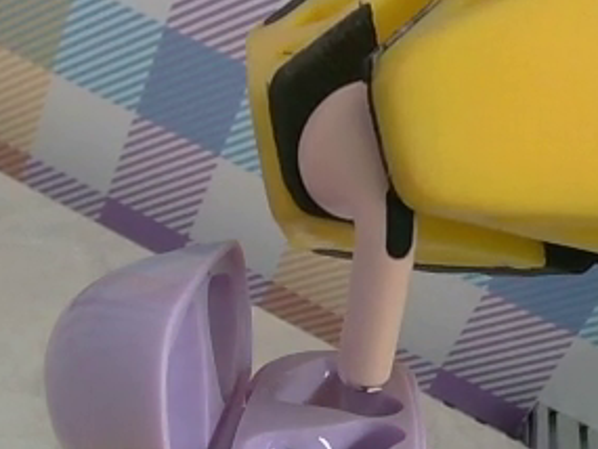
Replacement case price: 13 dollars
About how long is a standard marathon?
About 42.2 kilometres

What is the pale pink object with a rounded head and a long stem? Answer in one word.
Earbud

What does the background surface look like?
It has a colourful pattern of checks and diagonal stripes, with a plain pale area at the lower left.

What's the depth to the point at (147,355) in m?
Around 0.069m

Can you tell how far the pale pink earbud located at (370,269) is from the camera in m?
Around 0.083m

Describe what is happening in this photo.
A yellow and black gripper holds a pale pink earbud by its rounded head, with the tip of its stem at a slot in an open lavender case. The case's lid is swung open to the left. A plaid and striped pattern in blue, purple, orange and white fills much of the background.

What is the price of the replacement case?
13 dollars

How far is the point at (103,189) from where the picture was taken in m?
Around 0.789m

